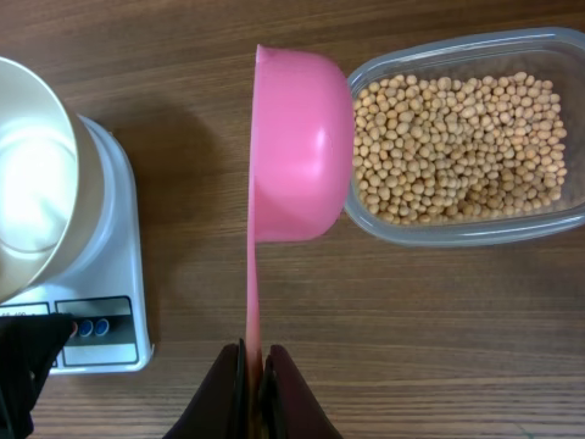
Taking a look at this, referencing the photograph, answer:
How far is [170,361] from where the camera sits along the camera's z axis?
315 millimetres

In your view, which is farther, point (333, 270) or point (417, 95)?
point (333, 270)

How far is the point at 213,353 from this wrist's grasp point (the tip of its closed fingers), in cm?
23.7

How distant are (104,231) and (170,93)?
132mm

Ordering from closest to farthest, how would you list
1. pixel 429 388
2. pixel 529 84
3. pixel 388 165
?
pixel 388 165
pixel 529 84
pixel 429 388

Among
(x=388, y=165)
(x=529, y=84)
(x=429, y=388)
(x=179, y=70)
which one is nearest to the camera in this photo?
(x=388, y=165)

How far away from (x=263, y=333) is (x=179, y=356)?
73 millimetres

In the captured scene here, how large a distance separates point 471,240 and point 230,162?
7.31 inches

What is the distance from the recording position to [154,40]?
338 millimetres

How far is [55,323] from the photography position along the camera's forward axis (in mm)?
275

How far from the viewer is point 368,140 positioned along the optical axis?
0.816 feet

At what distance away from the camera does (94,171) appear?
0.251 meters

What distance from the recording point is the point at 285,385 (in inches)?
2.80

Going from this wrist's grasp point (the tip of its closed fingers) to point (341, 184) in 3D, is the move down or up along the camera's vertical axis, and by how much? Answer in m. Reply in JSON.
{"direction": "up", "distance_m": 0.044}

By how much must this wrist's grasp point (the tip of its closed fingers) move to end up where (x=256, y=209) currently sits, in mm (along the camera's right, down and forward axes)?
(-1, -38, 13)

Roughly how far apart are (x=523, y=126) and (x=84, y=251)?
31.8 cm

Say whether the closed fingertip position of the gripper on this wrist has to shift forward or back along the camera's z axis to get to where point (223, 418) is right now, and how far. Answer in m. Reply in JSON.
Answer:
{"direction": "back", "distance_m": 0.035}

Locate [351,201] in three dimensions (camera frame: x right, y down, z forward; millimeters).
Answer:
(35, -11, 243)

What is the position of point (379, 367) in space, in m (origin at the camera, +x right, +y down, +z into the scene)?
(0.064, 0.111, 0.302)

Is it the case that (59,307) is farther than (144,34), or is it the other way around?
(144,34)

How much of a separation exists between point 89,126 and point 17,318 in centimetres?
15.7

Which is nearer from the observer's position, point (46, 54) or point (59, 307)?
point (59, 307)

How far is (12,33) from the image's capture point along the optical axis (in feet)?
1.152

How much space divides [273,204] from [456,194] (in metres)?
0.183

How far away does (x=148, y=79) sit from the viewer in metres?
0.335

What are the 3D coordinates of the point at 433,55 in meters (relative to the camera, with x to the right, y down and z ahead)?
(0.084, -0.098, 0.244)

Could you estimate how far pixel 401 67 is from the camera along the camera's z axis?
0.249 metres
